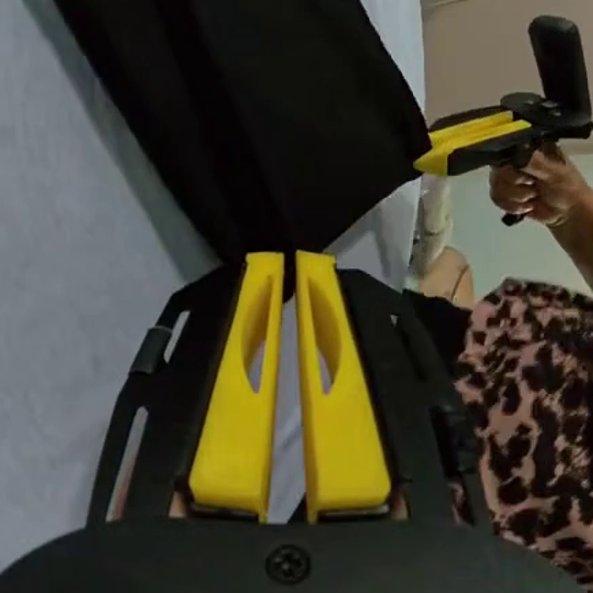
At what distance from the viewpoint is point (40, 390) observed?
0.152m

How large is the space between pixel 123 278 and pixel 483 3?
2.888 m

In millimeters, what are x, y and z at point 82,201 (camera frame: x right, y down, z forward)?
(-104, -45, 165)

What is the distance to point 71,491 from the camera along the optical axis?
16.1 centimetres

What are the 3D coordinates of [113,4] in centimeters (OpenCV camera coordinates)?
(-9.1, -14.3, 14.2)

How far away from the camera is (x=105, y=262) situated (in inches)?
7.01

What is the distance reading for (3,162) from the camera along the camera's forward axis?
131 mm

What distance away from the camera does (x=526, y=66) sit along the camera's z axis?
6.579ft

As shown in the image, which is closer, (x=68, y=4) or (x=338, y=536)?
(x=338, y=536)

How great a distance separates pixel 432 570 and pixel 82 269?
181mm

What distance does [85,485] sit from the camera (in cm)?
16.8

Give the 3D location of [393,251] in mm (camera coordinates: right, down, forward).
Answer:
(119, -55, 458)

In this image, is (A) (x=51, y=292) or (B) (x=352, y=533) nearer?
(B) (x=352, y=533)

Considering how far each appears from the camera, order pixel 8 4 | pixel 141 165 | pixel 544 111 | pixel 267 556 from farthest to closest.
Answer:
pixel 544 111, pixel 141 165, pixel 8 4, pixel 267 556

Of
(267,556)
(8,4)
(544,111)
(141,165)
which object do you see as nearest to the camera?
(267,556)

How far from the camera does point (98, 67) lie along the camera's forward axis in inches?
6.23

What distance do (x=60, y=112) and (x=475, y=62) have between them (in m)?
2.861

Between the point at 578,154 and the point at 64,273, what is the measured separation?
121.69 inches

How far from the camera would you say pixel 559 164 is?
0.302 meters

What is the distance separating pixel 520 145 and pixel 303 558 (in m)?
0.315

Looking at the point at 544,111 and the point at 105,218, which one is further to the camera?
the point at 544,111

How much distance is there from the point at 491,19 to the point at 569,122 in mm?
2600

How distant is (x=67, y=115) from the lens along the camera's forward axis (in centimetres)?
15.2
